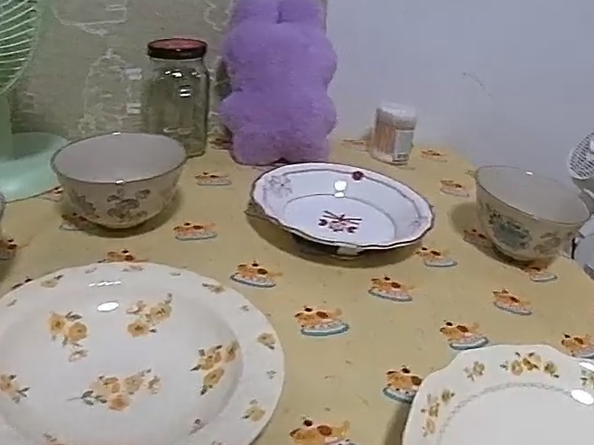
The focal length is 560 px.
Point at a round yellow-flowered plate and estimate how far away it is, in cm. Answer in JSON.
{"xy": [116, 378], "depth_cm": 35.2}
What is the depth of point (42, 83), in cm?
66.3
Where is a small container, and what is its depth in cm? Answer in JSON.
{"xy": [394, 132], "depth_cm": 67.6}
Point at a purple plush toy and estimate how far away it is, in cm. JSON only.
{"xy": [279, 76], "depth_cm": 61.1}
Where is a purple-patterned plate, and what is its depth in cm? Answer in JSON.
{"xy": [342, 211], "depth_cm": 56.0}
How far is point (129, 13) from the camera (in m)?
0.631
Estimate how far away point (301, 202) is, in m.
0.568
